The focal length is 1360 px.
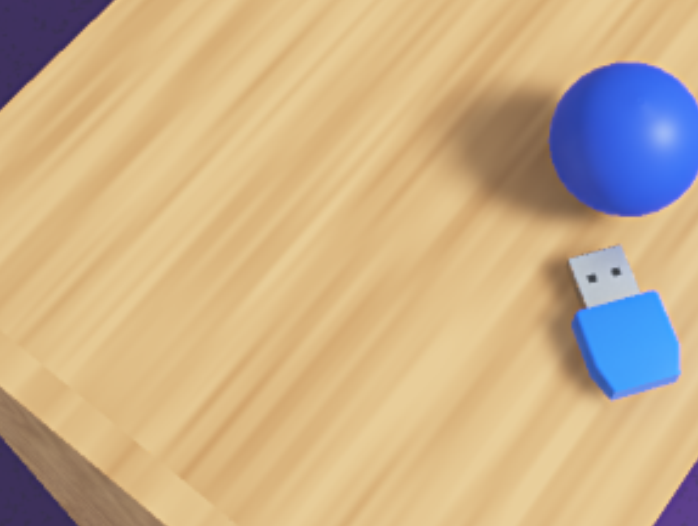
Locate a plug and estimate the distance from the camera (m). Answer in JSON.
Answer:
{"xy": [621, 327], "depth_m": 0.279}

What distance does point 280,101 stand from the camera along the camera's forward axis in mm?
309

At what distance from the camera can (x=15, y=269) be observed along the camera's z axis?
294mm

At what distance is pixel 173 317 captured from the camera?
28.9cm

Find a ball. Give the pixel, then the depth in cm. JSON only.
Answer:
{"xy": [628, 140], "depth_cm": 27.0}

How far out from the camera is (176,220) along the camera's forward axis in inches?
11.73

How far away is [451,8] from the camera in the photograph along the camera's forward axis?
1.044 feet

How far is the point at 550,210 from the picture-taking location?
29.8 cm
